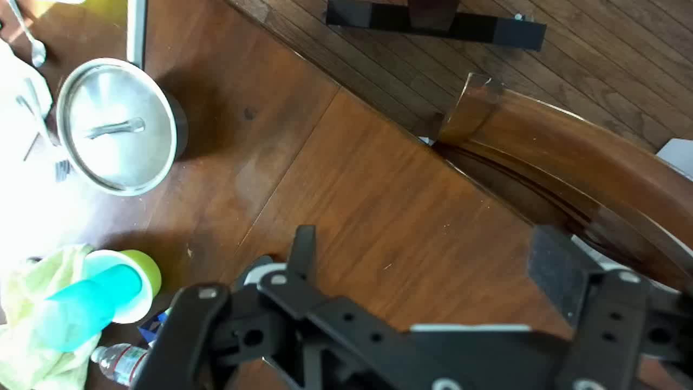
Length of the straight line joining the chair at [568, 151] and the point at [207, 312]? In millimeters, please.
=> Around 432 millimeters.
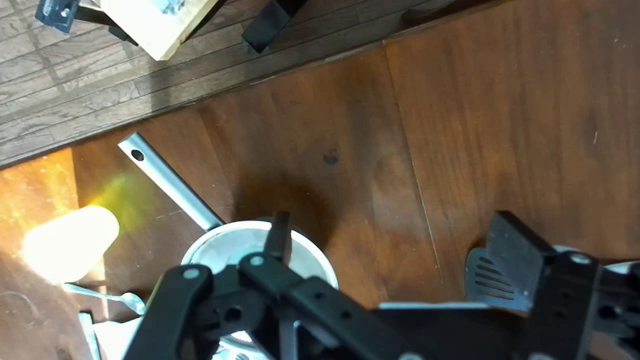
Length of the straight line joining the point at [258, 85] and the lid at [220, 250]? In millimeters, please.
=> Around 203 millimeters.
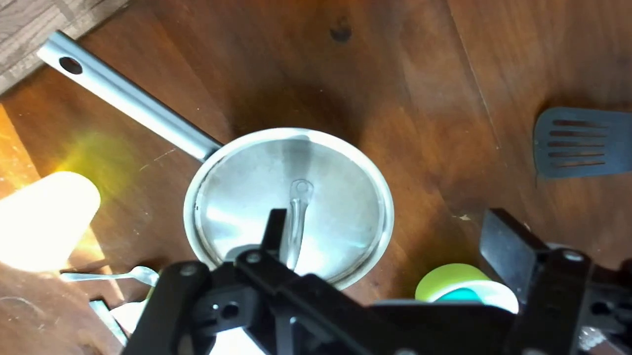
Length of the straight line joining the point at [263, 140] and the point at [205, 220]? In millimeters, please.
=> Around 100 millimeters.
